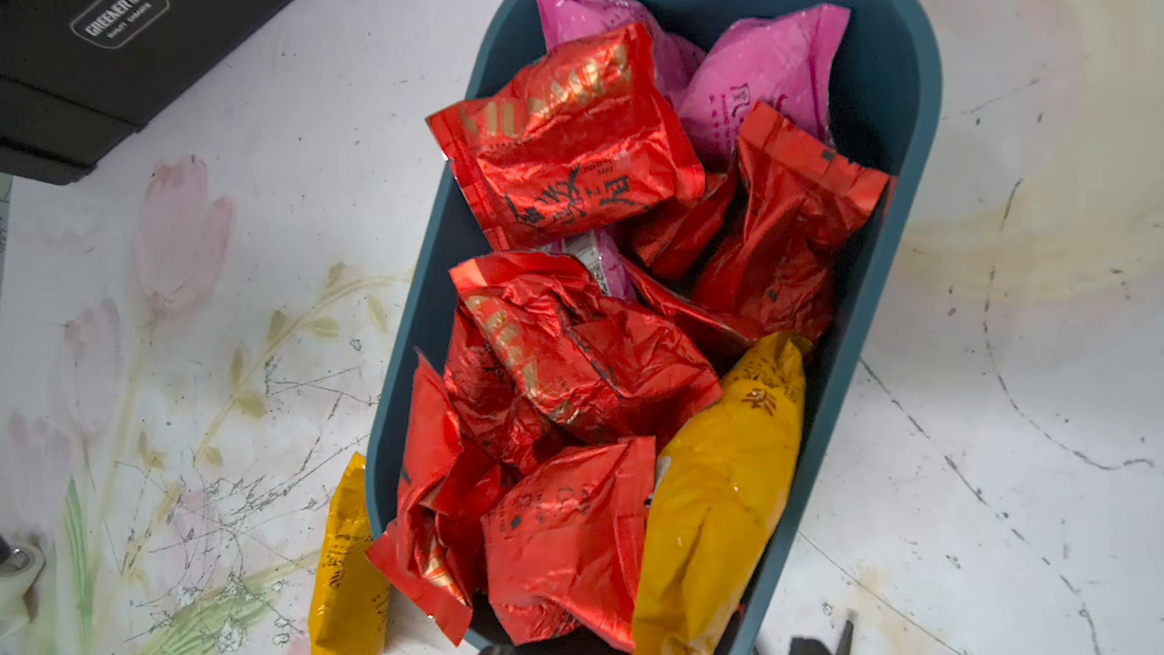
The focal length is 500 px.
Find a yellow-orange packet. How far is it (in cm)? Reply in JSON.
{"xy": [720, 505], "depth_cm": 12.5}
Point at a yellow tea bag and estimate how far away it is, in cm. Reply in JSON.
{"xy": [344, 583], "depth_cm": 23.1}
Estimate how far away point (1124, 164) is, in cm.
18.1
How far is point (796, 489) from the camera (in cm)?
14.8
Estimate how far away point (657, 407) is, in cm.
15.7
